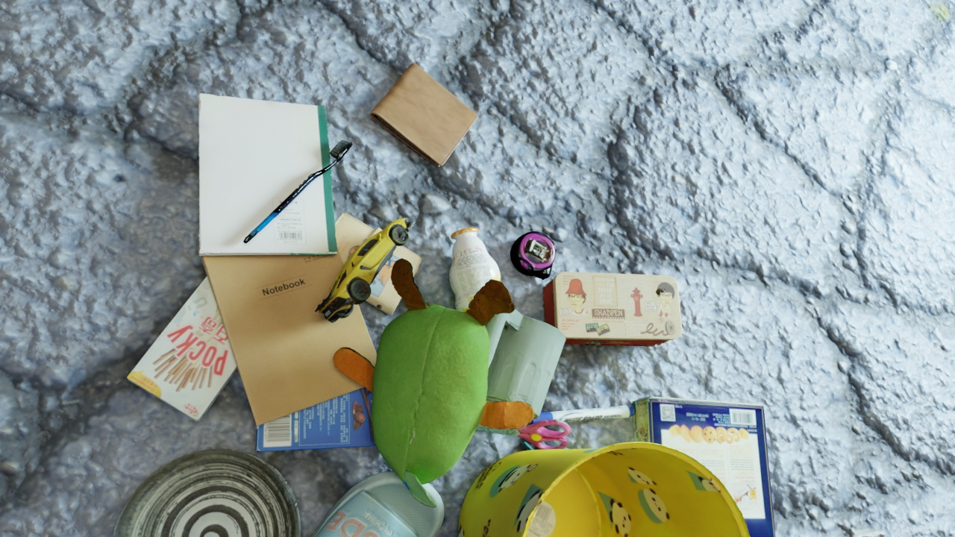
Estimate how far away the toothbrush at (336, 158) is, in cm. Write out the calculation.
Edge pixels: (247, 242), (349, 141)
Physical size across the line of sight ≈ 16.6 cm
Size in the image = sqrt((349 - 247)^2 + (242 - 141)^2) = 144 px
Focal length ≈ 680 px
Distance from the camera = focal length * physical size / size in the image = 680 * 16.6 / 144 = 78.4 cm
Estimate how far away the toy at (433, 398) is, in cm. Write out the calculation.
Edge pixels: (371, 431), (515, 307)
Physical size across the line of sight ≈ 20.1 cm
Size in the image = sqrt((515 - 371)^2 + (431 - 307)^2) = 190 px
Distance from the camera = focal length * physical size / size in the image = 680 * 20.1 / 190 = 71.9 cm
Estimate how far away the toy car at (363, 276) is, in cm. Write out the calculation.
Edge pixels: (399, 218), (337, 320)
Physical size across the line of sight ≈ 13.4 cm
Size in the image = sqrt((399 - 337)^2 + (320 - 218)^2) = 119 px
Distance from the camera = focal length * physical size / size in the image = 680 * 13.4 / 119 = 76.6 cm
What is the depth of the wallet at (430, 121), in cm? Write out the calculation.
Edge pixels: (390, 88), (457, 144)
Physical size across the line of sight ≈ 11.6 cm
Size in the image = sqrt((457 - 390)^2 + (144 - 88)^2) = 87 px
Distance from the camera = focal length * physical size / size in the image = 680 * 11.6 / 87 = 90.7 cm
